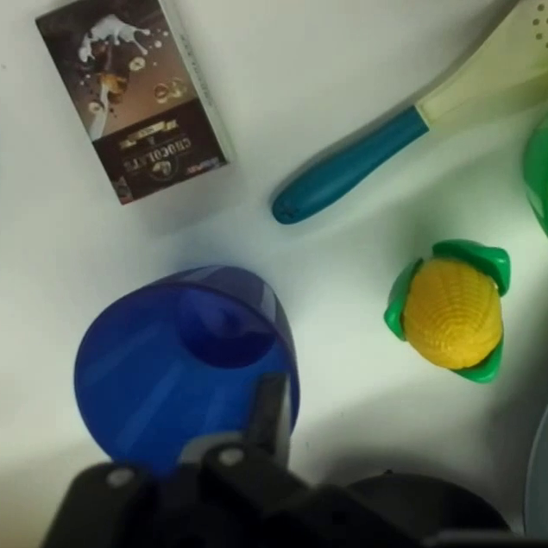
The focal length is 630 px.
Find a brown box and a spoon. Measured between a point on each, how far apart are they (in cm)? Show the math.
Brown box: pixel (135, 103), depth: about 24.4 cm
Spoon: pixel (350, 164), depth: about 25.8 cm
Difference in the image plane: about 8.6 cm
Depth difference = 25.8 - 24.4 = 1.4 cm
Straight-line distance = sqrt(difference in the image plane^2 + depth difference^2) = sqrt(8.6^2 + 1.4^2) = 8.7 cm
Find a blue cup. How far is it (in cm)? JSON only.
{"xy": [167, 370], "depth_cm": 27.6}
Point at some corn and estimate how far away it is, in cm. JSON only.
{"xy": [453, 311], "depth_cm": 21.4}
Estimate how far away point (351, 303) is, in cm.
28.8
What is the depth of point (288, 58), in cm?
25.6
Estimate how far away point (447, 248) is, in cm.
24.8
